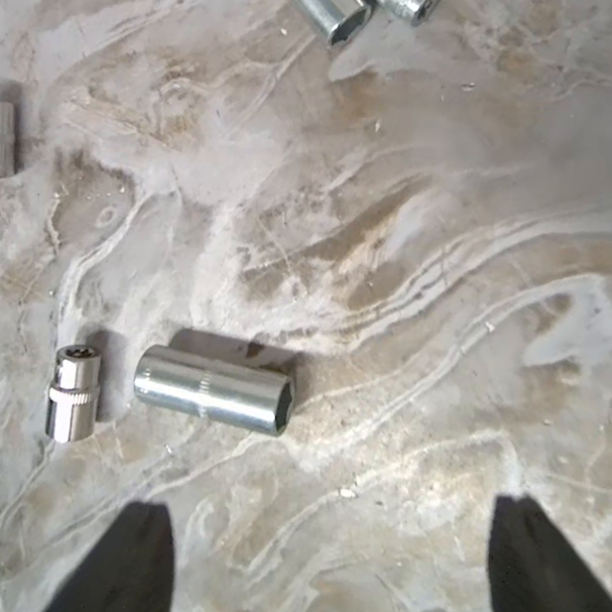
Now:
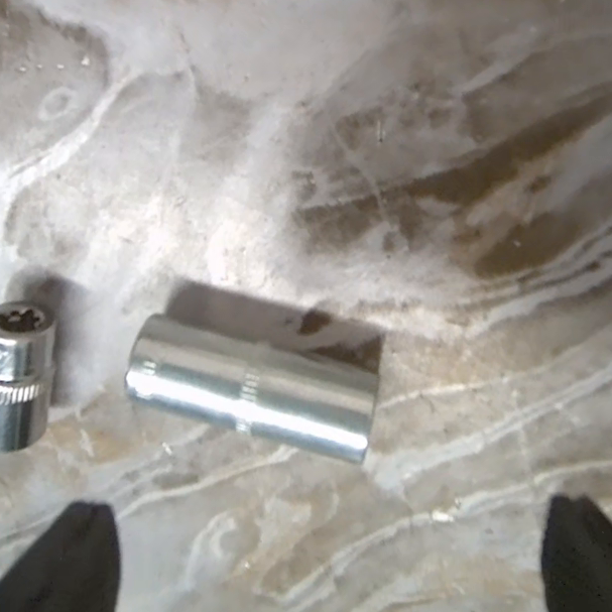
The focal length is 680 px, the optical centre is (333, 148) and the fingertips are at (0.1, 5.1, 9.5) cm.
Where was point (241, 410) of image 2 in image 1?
[200, 399]
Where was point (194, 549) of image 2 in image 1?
[187, 531]
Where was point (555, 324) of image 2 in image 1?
[400, 338]
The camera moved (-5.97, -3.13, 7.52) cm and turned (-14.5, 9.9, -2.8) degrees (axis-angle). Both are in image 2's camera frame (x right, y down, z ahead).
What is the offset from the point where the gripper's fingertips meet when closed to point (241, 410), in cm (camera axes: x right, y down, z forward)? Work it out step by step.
In image 1: (200, 399)
Lens distortion: small
Corrected for the turn = (200, 399) rotated by (14.5, -9.9, 2.8) degrees = (76, 214)
Parallax in y = 214 - 410 = -196 px
Pixels from centre = 214 - 148 = 66 px
Depth = (focal length × move down - pixels from centre × move ahead) / parallax = (680 × (-3.13) - 66 × 7.52) / (-196) = (-2128.4 - 496.32) / (-196) = -2624.72 / (-196) = 13.4 cm
Right of the camera ≈ -1.8 cm
Down from the camera ≈ 4.8 cm
From the fingertips = (right, down, depth) - fingertips = (-1.8, 4.8, 13.4) - (0.1, 5.1, 9.5) = (-1.9, -0.3, 3.9) cm
Between the fingers? no
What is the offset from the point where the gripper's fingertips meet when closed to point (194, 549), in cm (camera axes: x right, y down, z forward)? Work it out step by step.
In image 1: (187, 531)
Lens distortion: small
Corrected for the turn = (187, 531) rotated by (14.5, -9.9, 2.8) degrees = (65, 332)
Parallax in y = 332 - 549 = -217 px
Pixels from centre = 332 - 148 = 184 px
Depth = (focal length × move down - pixels from centre × move ahead) / parallax = (680 × (-3.13) - 184 × 7.52) / (-217) = (-2128.4 - 1383.68) / (-217) = -3512.08 / (-217) = 16.2 cm
Right of the camera ≈ -3.3 cm
Down from the camera ≈ 8.9 cm
From the fingertips = (right, down, depth) - fingertips = (-3.3, 8.9, 16.2) - (0.1, 5.1, 9.5) = (-3.4, 3.8, 6.7) cm
Between the fingers? no
